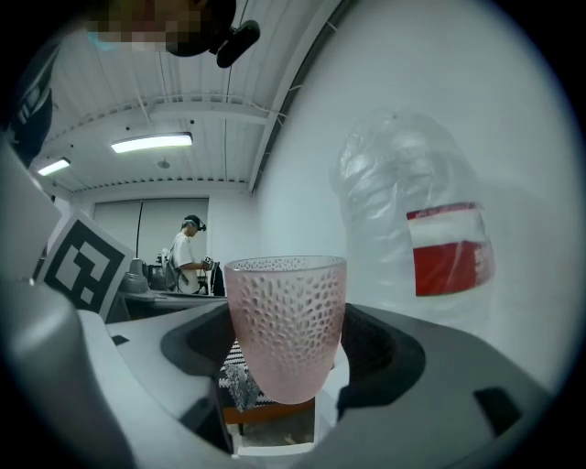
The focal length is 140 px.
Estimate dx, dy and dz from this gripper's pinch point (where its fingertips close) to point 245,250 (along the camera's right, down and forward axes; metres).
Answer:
(-0.947, 0.246, 2.628)

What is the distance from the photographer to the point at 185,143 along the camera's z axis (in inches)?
48.30

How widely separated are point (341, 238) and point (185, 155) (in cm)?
269.8

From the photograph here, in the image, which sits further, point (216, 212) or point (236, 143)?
point (216, 212)

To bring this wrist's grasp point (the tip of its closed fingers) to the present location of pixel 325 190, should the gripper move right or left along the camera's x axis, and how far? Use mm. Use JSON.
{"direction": "right", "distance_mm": 200}

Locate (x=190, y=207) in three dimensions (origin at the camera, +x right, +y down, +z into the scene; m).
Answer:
(-2.269, -0.636, 2.655)

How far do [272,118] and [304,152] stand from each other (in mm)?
804

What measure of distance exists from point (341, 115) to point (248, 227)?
259.3 centimetres

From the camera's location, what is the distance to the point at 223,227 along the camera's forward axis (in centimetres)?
268.9

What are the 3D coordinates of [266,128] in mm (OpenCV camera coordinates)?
(-312, -1305, 1423)

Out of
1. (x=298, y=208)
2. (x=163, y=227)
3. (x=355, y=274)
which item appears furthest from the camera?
(x=163, y=227)

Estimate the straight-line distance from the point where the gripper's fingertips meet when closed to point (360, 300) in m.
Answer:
0.57

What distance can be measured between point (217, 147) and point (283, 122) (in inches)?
45.21

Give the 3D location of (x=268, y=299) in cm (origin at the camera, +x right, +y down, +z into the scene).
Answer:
(-1.0, 2.7, 5.5)

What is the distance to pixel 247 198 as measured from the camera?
2.94 metres

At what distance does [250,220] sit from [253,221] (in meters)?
0.06

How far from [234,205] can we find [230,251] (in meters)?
0.99

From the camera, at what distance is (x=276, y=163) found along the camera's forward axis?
5.388 feet

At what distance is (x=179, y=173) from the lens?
2.19 meters

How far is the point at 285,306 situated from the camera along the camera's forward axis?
55 millimetres

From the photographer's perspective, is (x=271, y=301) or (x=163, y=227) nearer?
(x=271, y=301)

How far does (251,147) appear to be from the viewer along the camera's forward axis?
1918 mm

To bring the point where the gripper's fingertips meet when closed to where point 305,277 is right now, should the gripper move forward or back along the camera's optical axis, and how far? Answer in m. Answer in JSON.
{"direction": "back", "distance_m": 0.051}

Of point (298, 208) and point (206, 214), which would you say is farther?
point (206, 214)

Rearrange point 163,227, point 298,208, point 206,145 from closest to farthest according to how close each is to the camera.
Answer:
point 298,208
point 206,145
point 163,227

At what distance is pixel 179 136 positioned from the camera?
43.25 inches

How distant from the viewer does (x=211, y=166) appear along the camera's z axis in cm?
220.2
